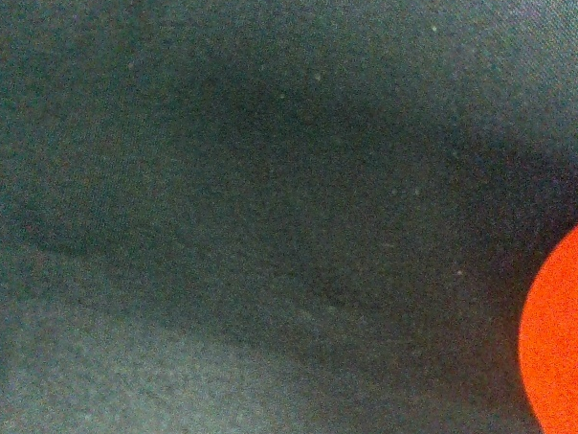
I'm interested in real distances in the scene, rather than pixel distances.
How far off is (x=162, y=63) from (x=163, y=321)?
52mm

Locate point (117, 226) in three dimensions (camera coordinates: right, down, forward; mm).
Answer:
(-35, 2, 119)

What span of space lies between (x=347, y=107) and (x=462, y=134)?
24mm

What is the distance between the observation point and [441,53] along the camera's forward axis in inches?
4.64

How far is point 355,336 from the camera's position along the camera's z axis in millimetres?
118

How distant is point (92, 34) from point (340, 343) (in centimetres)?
8.0

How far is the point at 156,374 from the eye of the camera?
11.9 centimetres

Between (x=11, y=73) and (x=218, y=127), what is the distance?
43mm

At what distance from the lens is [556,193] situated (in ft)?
0.39

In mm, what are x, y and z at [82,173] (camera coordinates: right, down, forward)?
(-42, -9, 119)

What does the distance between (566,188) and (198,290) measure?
77 millimetres

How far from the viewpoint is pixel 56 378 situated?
0.12m

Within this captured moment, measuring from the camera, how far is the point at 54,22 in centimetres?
11.9

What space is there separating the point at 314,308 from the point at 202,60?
55 mm

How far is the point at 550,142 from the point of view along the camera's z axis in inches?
4.63

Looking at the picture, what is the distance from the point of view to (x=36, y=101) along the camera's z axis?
0.12m

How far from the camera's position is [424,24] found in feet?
0.39

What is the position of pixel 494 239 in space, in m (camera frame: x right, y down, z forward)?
(0.041, 0.004, 0.118)
